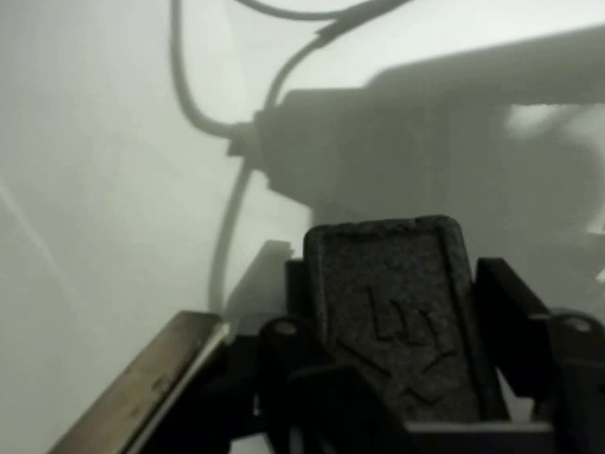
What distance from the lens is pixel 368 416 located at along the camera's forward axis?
3.49 inches

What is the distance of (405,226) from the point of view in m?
0.17

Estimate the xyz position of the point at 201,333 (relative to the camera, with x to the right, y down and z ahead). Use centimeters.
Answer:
(-2.0, 2.1, 11.6)

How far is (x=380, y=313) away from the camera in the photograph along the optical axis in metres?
0.15

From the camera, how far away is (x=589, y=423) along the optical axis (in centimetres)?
8.8

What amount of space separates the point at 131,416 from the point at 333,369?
0.112 ft

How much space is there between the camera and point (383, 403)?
0.303 feet

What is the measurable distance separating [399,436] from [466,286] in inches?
3.20

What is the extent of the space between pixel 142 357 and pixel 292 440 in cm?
3.2

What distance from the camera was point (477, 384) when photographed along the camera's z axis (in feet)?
0.47

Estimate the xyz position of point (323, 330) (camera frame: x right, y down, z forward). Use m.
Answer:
(0.005, 0.026, 0.147)

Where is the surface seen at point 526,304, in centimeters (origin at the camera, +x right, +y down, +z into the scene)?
(5.3, 1.8, 13.8)

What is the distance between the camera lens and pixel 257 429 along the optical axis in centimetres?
12.1

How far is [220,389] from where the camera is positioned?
0.371ft

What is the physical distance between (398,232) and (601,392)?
7.9 centimetres

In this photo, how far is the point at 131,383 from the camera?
0.10 m

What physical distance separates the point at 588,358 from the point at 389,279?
58 mm

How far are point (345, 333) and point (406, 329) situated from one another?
0.63 inches
